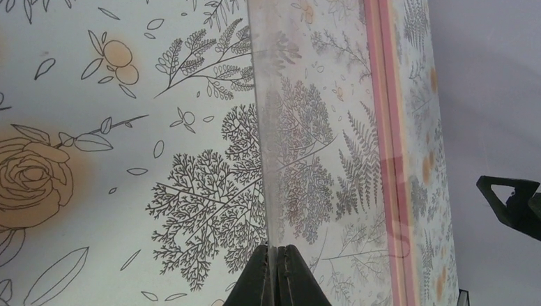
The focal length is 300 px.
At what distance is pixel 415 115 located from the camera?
41.0cm

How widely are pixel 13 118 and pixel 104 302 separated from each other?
65 millimetres

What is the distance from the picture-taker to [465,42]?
0.536m

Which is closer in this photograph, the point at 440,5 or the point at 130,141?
the point at 130,141

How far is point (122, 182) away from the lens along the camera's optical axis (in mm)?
108

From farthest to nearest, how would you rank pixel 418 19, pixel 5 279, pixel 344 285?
pixel 418 19, pixel 344 285, pixel 5 279

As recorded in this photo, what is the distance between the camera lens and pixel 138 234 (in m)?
0.112

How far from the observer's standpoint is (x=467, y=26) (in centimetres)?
52.8

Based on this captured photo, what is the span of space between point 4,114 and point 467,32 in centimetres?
64.9

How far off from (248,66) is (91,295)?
0.401 ft

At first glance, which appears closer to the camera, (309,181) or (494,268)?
(309,181)

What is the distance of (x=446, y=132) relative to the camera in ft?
1.949

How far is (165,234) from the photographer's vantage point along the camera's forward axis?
12.0 cm

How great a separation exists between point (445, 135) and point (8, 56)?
2.173 ft

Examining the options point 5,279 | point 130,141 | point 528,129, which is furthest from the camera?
point 528,129

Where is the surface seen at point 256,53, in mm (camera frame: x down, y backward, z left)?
(-55, -167, 8)

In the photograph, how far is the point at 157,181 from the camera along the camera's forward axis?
0.389ft

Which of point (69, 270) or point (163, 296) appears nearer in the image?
point (69, 270)

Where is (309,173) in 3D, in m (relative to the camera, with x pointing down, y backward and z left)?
(0.013, -0.202, -0.026)

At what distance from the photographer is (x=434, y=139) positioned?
0.498 m

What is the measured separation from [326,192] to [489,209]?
1.781ft

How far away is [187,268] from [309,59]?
153 mm

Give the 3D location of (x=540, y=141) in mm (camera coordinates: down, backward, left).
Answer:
(-20, -512, -463)
